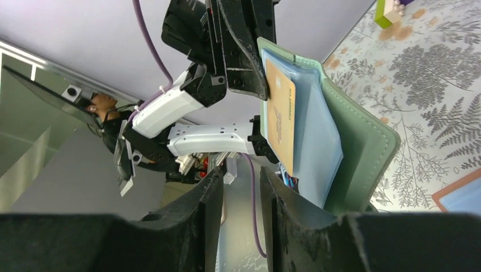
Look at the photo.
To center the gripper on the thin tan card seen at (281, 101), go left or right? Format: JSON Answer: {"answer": "right"}
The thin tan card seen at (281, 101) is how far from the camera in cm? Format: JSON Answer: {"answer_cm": 18.2}
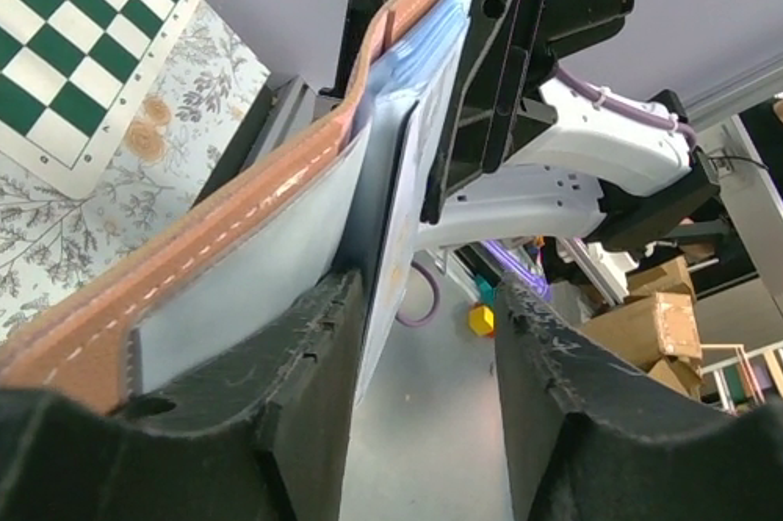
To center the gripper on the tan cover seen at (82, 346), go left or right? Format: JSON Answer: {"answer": "left"}
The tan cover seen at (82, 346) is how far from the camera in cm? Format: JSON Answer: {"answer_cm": 8.0}
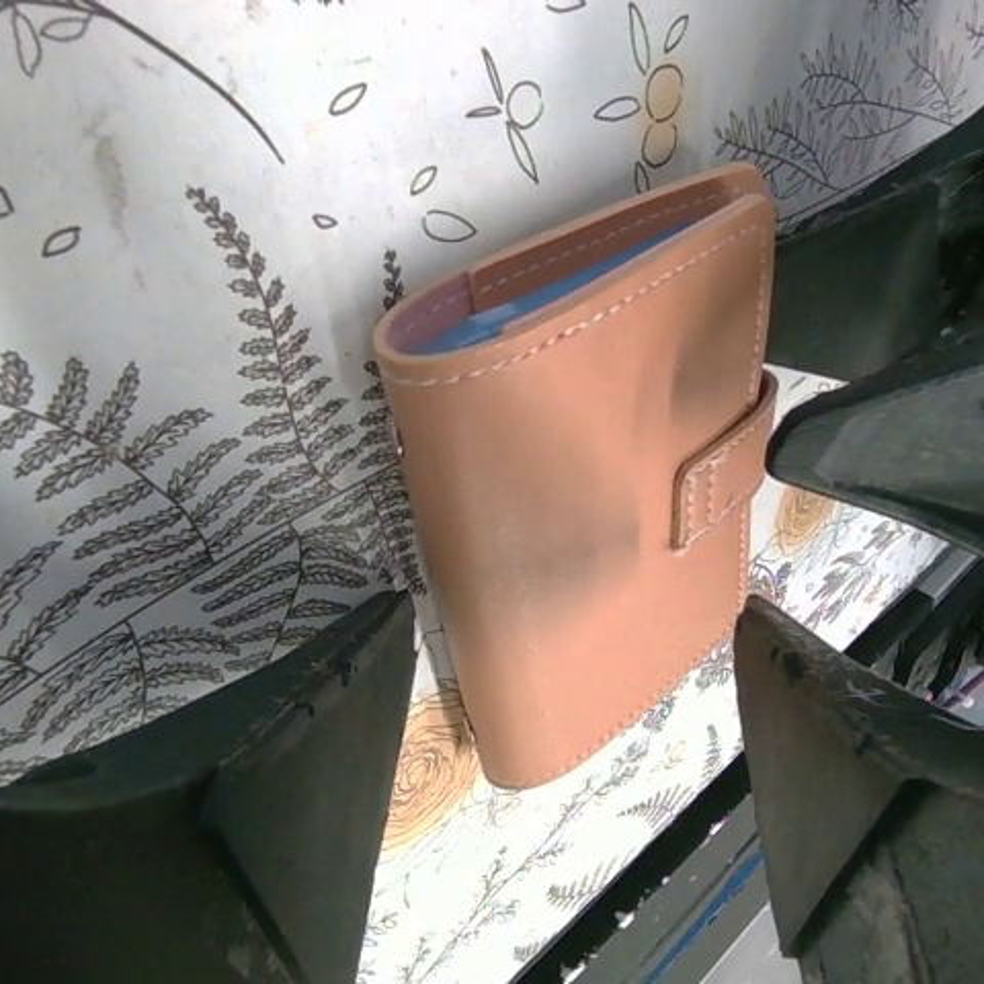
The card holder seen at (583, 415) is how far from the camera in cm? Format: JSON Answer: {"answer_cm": 13.0}
